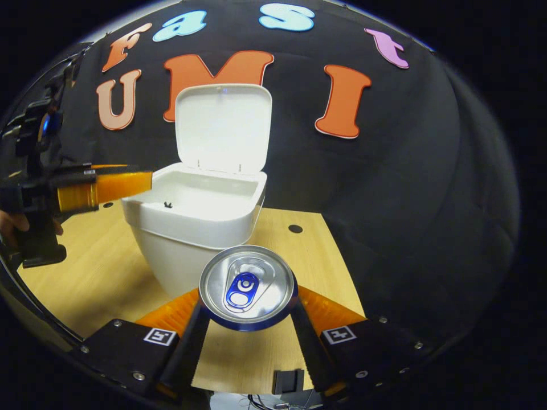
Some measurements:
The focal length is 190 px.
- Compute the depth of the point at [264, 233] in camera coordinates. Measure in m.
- Approx. 0.598 m
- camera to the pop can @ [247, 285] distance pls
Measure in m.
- Approx. 0.106 m
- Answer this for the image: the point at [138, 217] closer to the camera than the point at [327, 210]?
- Yes
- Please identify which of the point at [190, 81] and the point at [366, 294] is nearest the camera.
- The point at [190, 81]
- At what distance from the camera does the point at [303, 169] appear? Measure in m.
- Approx. 0.612 m
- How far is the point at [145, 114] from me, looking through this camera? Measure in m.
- Approx. 0.457 m
